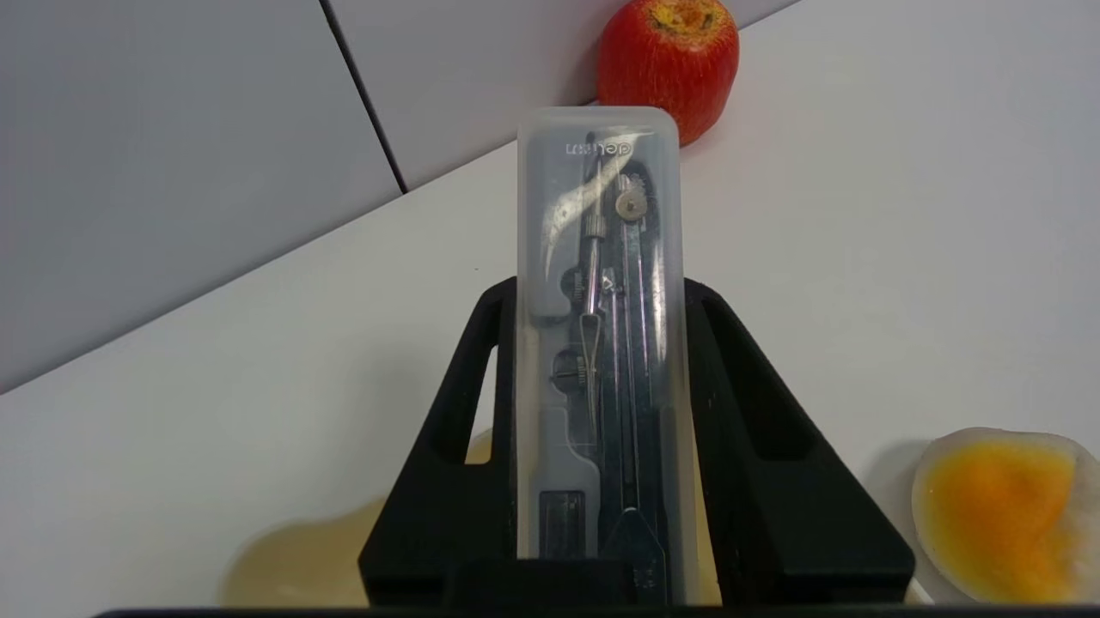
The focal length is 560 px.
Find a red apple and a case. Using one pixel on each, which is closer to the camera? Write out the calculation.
Red apple: at (670, 45), depth ≈ 28.0 cm
Case: at (605, 486), depth ≈ 10.8 cm
Depths: 10.8 < 28.0
Closer to the camera: case
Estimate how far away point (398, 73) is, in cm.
27.3
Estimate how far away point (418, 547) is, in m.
0.070
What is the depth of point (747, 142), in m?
0.337
